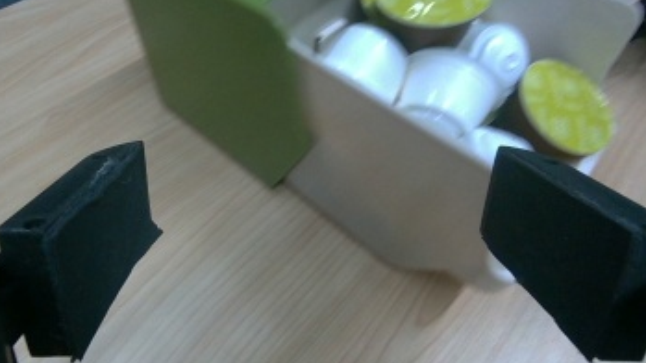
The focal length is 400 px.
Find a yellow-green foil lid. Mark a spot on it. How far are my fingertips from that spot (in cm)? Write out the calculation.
Where the fingertips would meet: pixel (313, 178), depth ≈ 11.4 cm
Yellow-green foil lid: pixel (563, 102), depth ≈ 20.1 cm
Forward = object depth − fingertip depth = 20.1 − 11.4 = 8.7 cm
Right of the fingertips ≈ 13.3 cm
Down from the fingertips ≈ -3.2 cm
Straight-line distance = √(forward² + right² + down²) = √(8.7² + 13.3² + (-3.2)²) = 16.2 cm
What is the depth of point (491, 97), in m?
0.192
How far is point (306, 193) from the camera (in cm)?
24.8
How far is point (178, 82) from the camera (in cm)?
26.1
